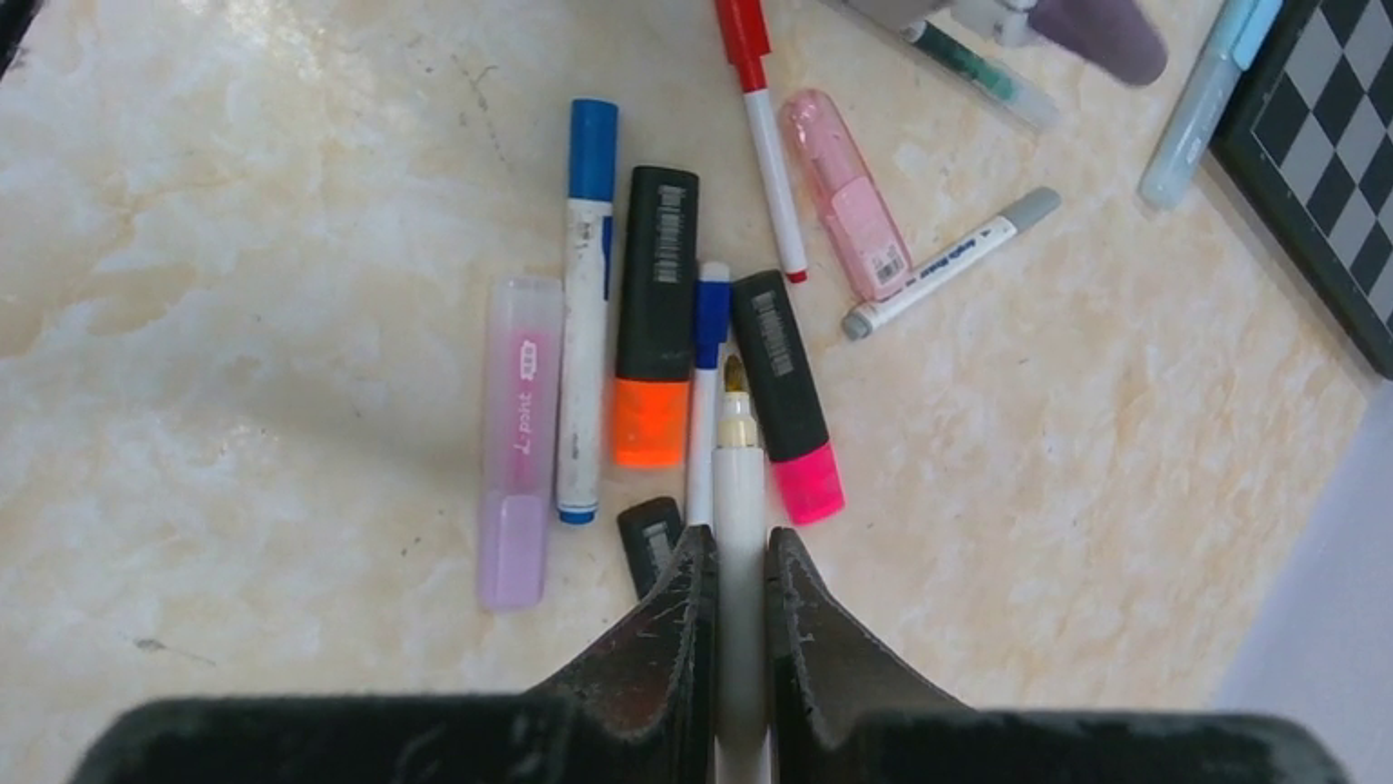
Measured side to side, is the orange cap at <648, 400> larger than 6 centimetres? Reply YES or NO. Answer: NO
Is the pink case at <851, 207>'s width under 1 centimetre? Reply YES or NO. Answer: NO
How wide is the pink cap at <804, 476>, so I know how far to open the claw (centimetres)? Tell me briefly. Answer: 2.5 centimetres, roughly.
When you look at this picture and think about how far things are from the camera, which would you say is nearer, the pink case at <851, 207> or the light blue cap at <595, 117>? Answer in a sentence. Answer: It's the light blue cap.
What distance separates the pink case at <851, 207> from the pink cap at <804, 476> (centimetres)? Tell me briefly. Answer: Roughly 10.8 centimetres.
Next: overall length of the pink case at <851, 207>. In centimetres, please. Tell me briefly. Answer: Best guess, 8.4 centimetres.
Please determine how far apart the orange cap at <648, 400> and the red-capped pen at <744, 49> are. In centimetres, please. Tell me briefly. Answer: Roughly 12.5 centimetres in a straight line.
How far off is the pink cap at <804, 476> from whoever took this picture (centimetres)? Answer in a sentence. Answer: It's roughly 32.2 centimetres from the lens.
